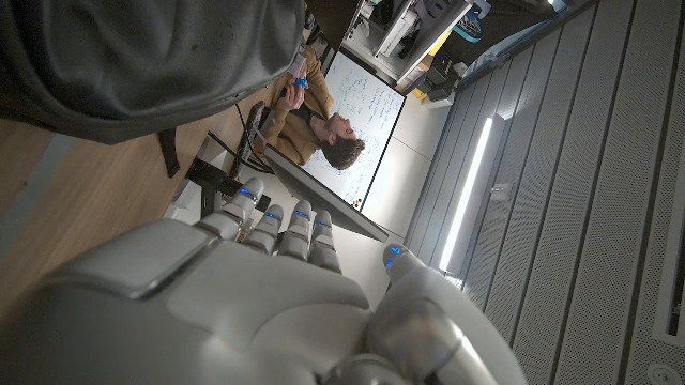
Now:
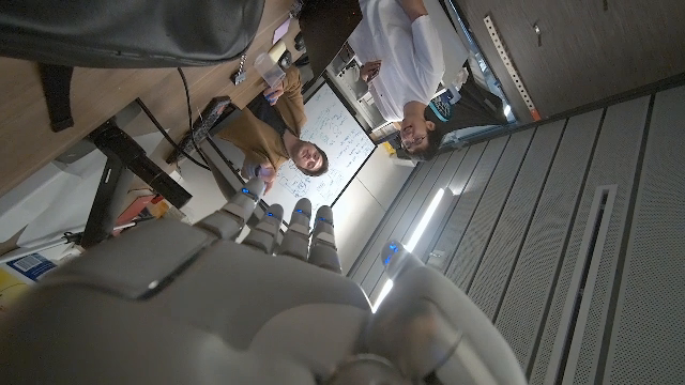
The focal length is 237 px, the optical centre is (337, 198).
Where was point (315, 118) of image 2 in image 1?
[337, 91]
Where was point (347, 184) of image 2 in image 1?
[385, 146]
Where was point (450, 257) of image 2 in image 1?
[515, 188]
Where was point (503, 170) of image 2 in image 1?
[561, 71]
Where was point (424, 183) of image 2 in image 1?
[467, 117]
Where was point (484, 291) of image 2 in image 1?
[564, 211]
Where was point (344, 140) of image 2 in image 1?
[371, 103]
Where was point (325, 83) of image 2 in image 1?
[338, 52]
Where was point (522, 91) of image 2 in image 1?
out of view
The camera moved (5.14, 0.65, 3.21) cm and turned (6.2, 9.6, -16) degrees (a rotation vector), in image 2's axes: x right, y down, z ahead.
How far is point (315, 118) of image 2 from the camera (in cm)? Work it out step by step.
In image 1: (337, 91)
Lens distortion: small, but non-square pixels can throw off triangulation
Depth ≈ 212.2 cm
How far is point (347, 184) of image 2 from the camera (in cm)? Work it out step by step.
In image 1: (385, 146)
Lens distortion: small
Corrected for the turn = (385, 146) rotated by (-6.2, -9.6, 16) degrees = (353, 182)
Parallax in x = 353 - 347 = 6 px, too small to triangulate
Depth ≈ 227.1 cm
